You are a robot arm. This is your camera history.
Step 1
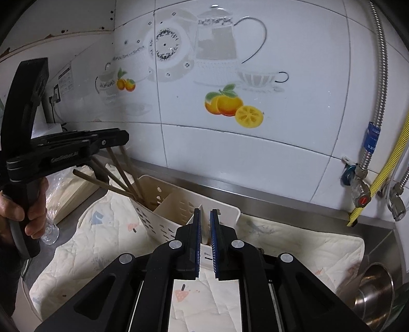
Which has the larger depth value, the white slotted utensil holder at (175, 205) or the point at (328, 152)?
the white slotted utensil holder at (175, 205)
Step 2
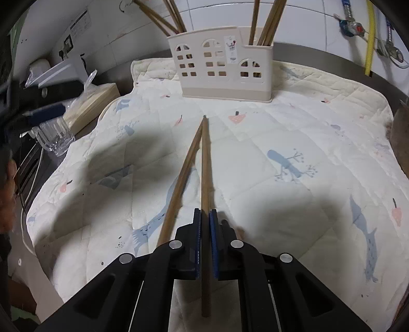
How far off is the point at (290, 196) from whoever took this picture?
approximately 13.1 centimeters
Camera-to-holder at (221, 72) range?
approximately 25.3 centimeters
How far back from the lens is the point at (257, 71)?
approximately 22.7 centimeters
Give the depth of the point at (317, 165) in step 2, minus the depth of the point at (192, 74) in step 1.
-9.2 centimeters
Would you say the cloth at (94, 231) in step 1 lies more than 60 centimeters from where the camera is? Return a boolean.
false
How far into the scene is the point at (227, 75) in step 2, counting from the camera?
approximately 25.2 centimeters
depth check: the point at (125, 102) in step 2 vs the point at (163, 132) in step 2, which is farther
the point at (125, 102) in step 2
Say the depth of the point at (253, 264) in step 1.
approximately 5.8 centimeters
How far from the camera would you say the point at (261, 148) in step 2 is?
approximately 17.9 centimeters
